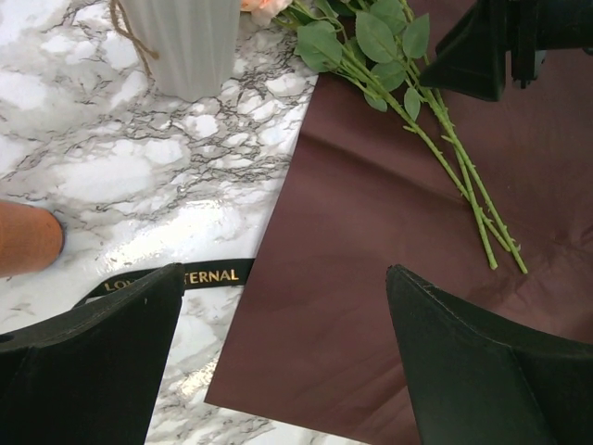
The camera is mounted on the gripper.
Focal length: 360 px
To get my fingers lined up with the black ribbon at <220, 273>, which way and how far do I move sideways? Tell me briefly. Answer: 6.6 cm left.
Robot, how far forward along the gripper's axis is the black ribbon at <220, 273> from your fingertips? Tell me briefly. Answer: Something like 10.2 cm.
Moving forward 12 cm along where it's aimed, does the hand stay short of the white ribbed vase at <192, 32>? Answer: yes
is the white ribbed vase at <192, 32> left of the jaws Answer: yes
